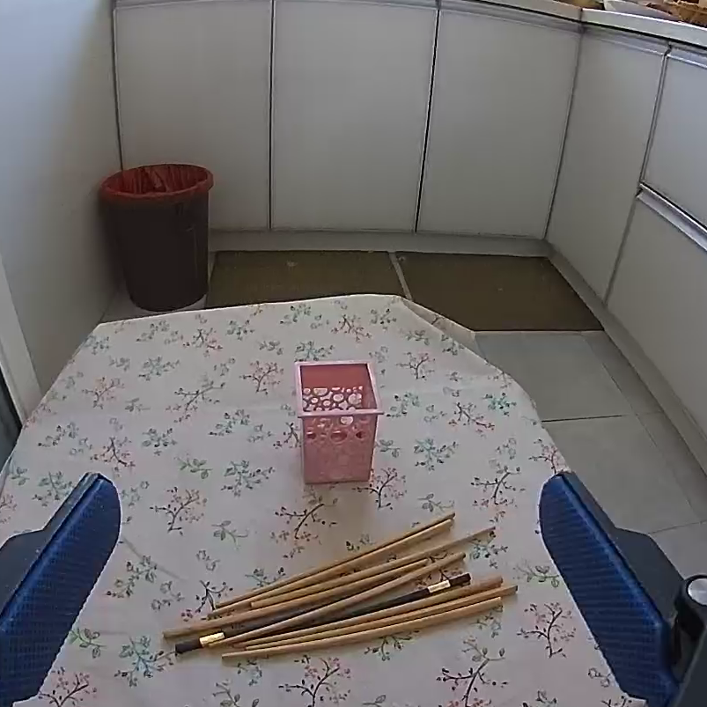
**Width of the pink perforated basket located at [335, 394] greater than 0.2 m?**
no

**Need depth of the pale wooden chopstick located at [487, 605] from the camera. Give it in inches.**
16.3

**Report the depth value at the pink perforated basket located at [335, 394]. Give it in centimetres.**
53.7

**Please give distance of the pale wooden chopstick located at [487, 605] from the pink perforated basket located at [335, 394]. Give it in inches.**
9.9

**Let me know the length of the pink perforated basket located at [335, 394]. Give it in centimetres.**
11.9

